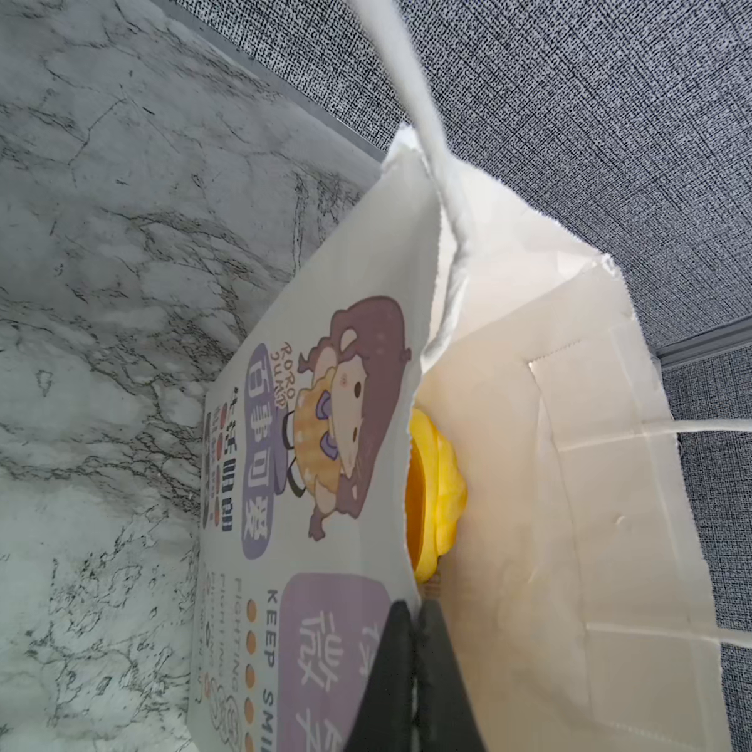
In the tool frame, the white paper bag near (543,366) is offset from the fingertips by 62 mm right, 13 mm up and 101 mm forward.
